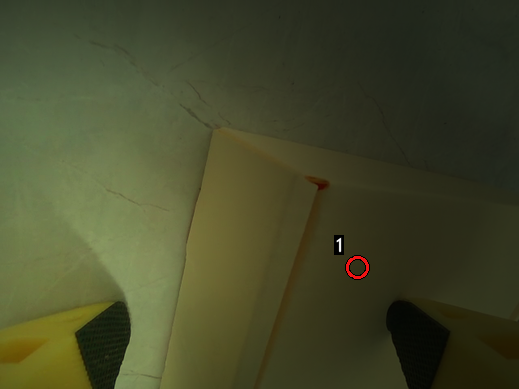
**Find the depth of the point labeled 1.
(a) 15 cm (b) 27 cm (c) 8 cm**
(c)

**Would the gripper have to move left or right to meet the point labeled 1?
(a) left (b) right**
(b)

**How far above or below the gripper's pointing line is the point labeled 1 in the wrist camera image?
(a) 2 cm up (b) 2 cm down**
(a)

